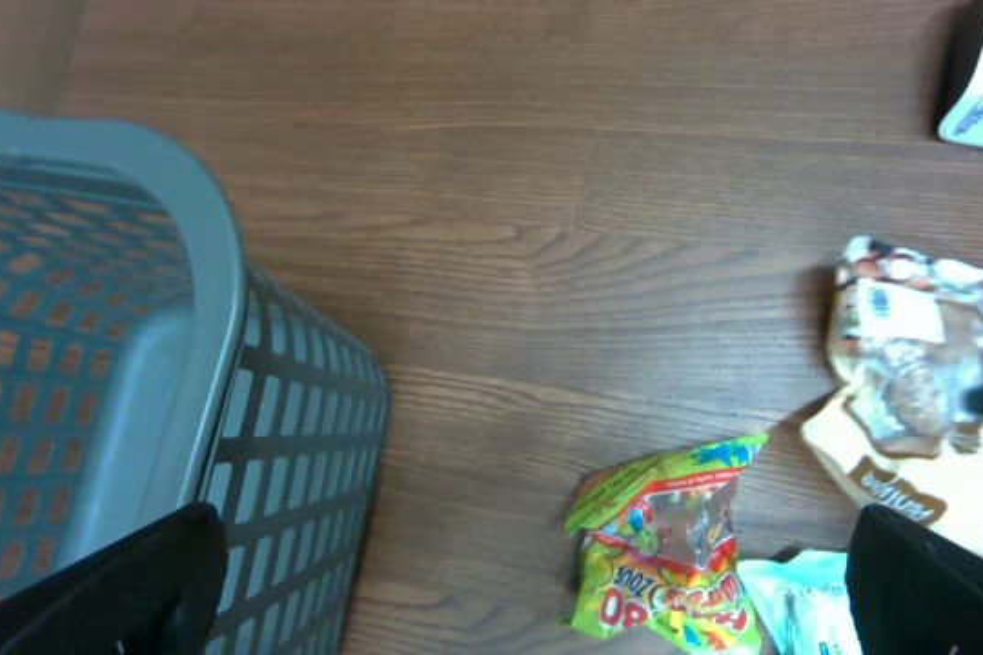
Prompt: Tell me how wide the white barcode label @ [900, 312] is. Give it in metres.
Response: The width across the white barcode label @ [900, 312] works out to 0.035 m.

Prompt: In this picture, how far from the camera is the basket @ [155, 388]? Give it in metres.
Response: The z-distance from the camera to the basket @ [155, 388] is 0.472 m.

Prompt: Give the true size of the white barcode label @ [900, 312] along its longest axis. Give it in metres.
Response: Physically, the white barcode label @ [900, 312] is about 0.053 m in length.

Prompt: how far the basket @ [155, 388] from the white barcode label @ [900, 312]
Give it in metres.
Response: The straight-line distance between the basket @ [155, 388] and the white barcode label @ [900, 312] is 0.557 m.

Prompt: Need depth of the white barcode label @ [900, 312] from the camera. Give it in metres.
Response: Relative to the camera, the white barcode label @ [900, 312] sits at a depth of 0.391 m.

